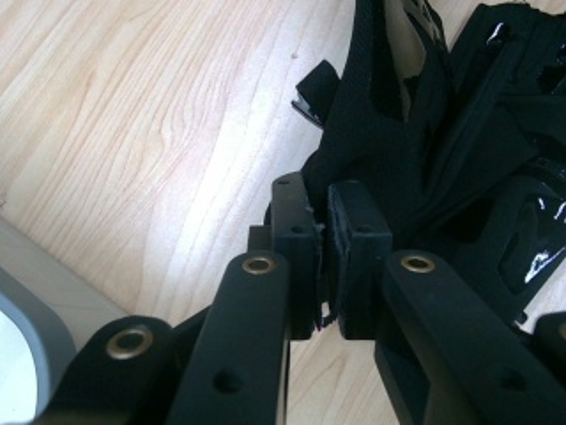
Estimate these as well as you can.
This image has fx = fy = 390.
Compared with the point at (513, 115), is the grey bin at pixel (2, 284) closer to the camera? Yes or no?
yes

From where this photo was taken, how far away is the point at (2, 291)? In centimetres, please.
13.3

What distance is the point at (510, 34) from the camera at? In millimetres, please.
195

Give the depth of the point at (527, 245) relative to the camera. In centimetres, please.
17.1

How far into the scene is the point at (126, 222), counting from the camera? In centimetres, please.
22.9

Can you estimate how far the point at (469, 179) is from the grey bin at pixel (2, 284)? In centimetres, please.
19.3

